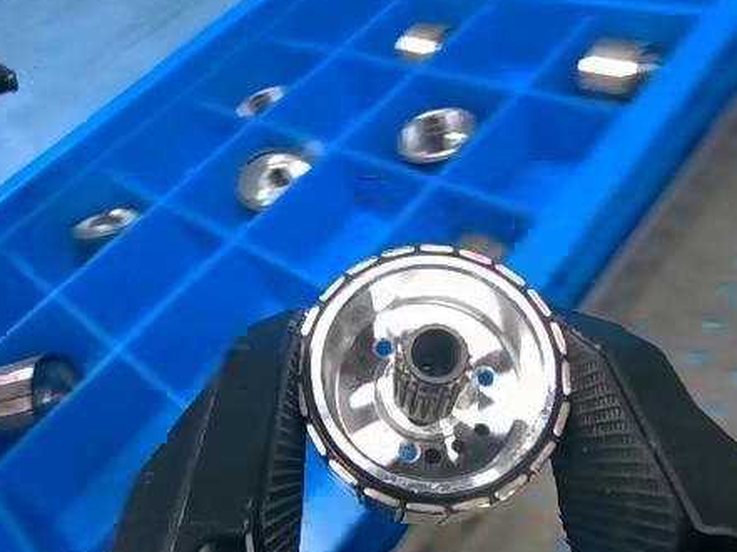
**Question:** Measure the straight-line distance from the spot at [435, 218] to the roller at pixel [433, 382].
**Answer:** 178 mm.

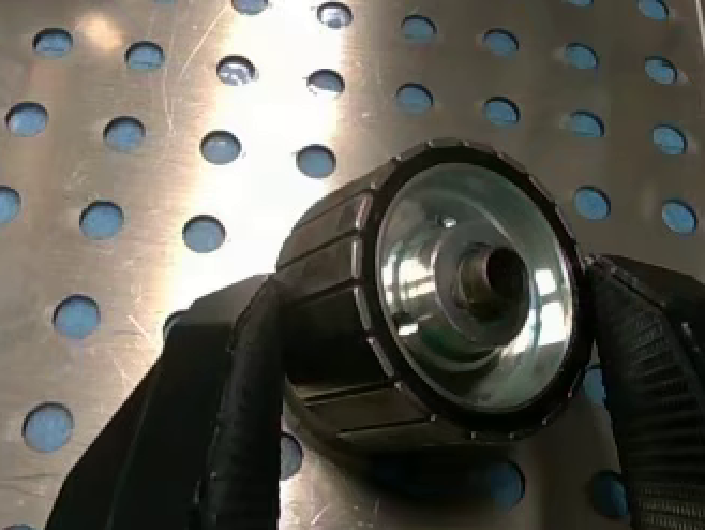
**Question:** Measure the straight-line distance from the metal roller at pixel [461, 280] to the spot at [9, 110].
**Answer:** 77 mm.

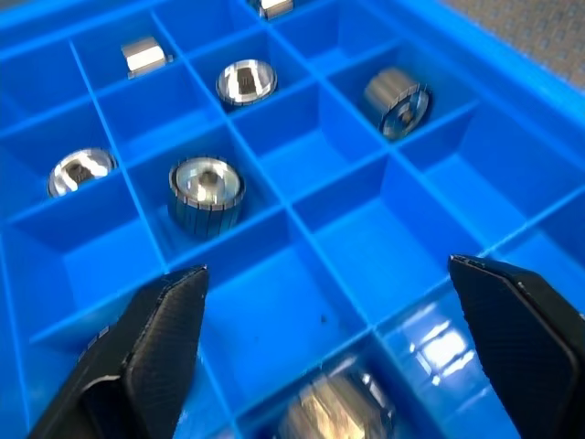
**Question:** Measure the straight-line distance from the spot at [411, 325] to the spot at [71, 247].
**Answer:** 158 mm.

